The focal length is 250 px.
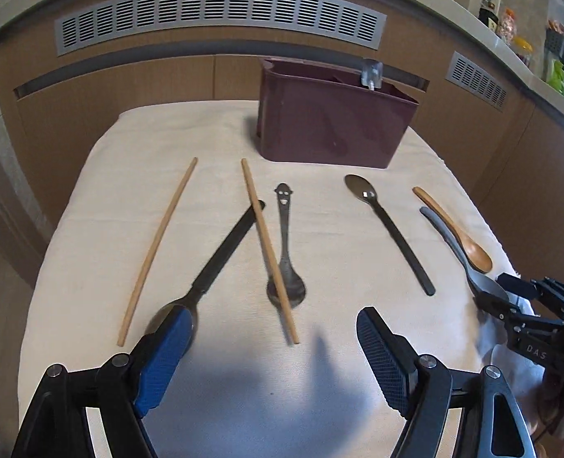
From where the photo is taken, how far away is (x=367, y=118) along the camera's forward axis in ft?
0.827

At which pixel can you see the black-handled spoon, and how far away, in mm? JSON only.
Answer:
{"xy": [223, 249], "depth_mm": 194}

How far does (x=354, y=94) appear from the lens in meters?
0.227

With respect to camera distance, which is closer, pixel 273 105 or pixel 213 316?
pixel 213 316

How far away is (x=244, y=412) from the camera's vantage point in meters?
0.118

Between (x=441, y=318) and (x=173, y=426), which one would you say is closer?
(x=173, y=426)

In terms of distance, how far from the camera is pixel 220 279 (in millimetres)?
176

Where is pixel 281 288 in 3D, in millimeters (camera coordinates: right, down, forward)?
(0, 42, 178)

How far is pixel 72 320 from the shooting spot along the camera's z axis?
0.129m

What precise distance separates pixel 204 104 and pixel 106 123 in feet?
0.670

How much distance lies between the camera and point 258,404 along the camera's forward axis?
123mm

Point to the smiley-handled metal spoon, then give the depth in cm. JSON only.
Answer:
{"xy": [284, 257], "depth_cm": 19.8}

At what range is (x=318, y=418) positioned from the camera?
12.0 centimetres

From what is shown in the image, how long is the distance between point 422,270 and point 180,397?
21.9 centimetres

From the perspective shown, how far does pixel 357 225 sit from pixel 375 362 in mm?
159

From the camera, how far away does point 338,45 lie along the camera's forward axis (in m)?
0.353

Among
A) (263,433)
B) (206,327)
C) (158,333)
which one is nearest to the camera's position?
(158,333)

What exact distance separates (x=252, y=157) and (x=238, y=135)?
0.186ft

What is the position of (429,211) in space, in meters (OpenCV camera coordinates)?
(0.175, -0.022, 0.266)
